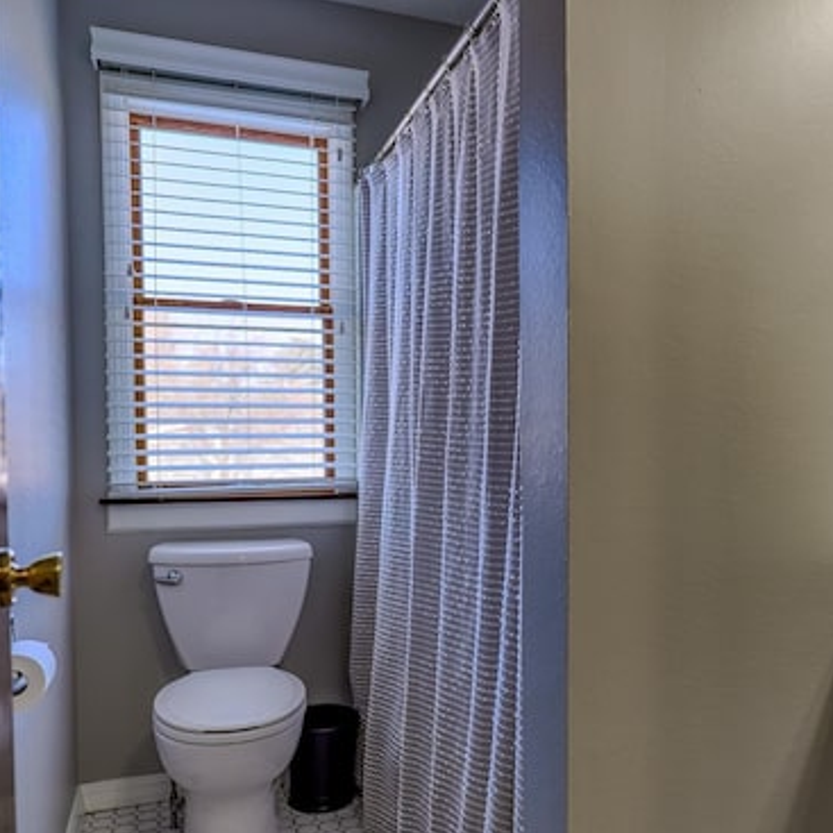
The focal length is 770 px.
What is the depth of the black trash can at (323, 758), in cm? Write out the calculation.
Opposite edges: (326, 702), (321, 813)
Actual size ≈ 33.9 cm
Size in the image = sqrt((326 - 321)^2 + (813 - 702)^2) = 111 px
Depth = focal length * actual size / size in the image = 770 * 33.9 / 111 = 235.2 cm
